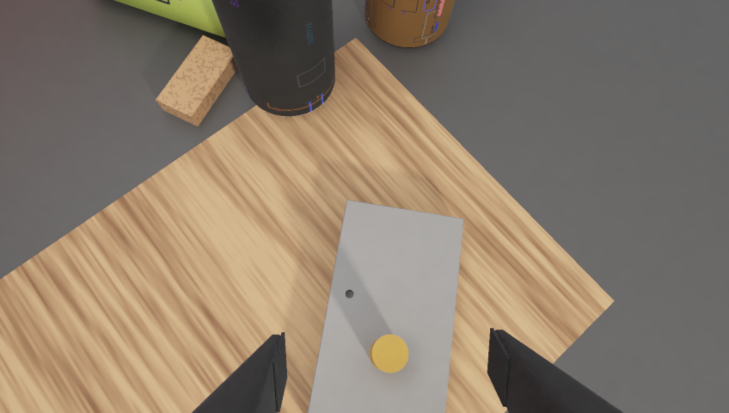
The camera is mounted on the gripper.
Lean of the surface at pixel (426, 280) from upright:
90°
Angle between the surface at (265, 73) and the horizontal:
90°
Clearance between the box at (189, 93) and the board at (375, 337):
0.12 meters
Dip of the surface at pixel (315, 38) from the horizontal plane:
90°
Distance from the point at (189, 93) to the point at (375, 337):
0.21 meters
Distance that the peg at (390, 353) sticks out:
0.03 meters
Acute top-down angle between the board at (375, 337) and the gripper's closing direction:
80°
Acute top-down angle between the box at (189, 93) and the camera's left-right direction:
64°
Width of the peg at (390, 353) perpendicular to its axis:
0.02 meters
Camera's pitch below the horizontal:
72°
